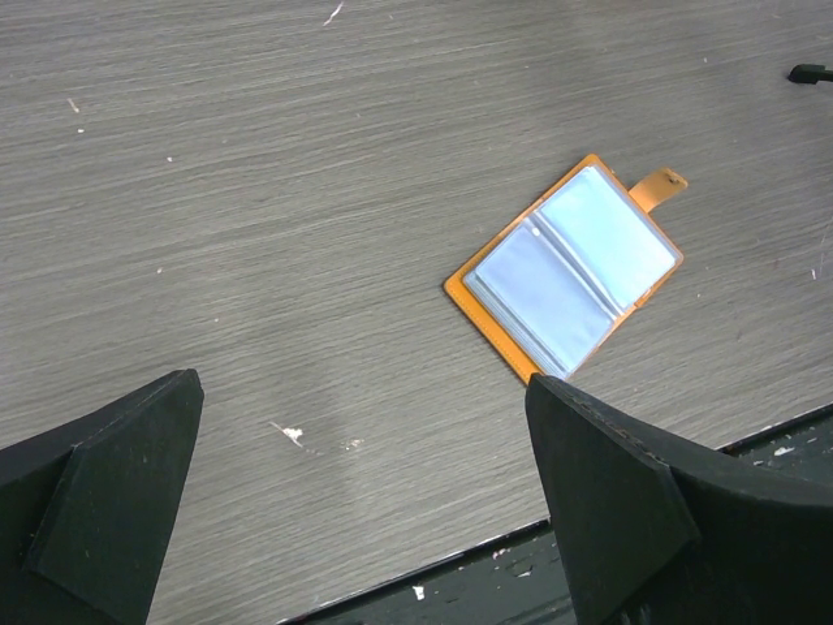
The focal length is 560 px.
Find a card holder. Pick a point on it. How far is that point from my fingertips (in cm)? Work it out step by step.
Where the fingertips would meet: at (360, 382), depth ≈ 14.9 cm
Card holder: at (573, 266), depth ≈ 38.4 cm
Ahead = object depth - fingertip depth = 38.4 - 14.9 = 23.5 cm
Right of the fingertips ≈ 14.1 cm
Down from the fingertips ≈ -5.0 cm
Straight-line distance = √(ahead² + right² + down²) = √(23.5² + 14.1² + (-5.0)²) = 27.9 cm
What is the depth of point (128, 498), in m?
0.104
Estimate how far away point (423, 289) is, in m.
0.373
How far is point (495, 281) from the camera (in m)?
0.372
